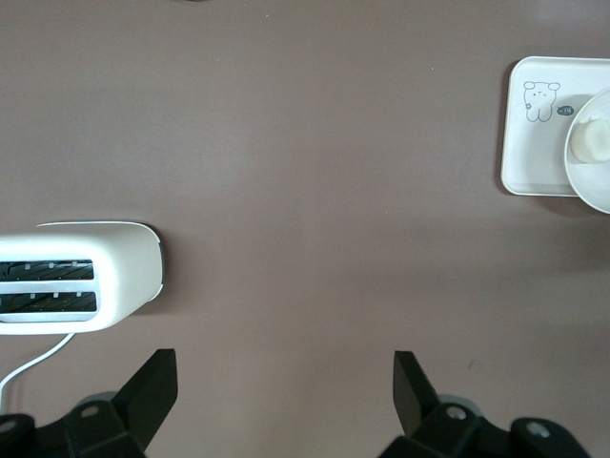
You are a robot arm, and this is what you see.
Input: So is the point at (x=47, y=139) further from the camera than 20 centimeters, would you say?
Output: Yes.
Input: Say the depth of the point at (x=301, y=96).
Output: 59.4 centimeters.
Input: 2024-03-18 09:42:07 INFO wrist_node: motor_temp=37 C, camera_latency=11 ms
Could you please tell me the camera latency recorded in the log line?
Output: The recorded camera latency is 11 ms.
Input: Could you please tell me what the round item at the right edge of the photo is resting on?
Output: The round white dish is resting on the white tray with a bear drawing.
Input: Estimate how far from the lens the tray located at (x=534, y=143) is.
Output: 60.8 centimeters.
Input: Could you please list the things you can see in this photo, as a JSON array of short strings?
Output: ["white toaster", "white power cord", "white tray with a bear drawing", "round white dish", "small white object on the dish", "black gripper fingers", "greyish-brown table surface"]
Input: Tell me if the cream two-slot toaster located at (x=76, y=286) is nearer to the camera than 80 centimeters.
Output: Yes.
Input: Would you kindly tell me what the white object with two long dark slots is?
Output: A toaster
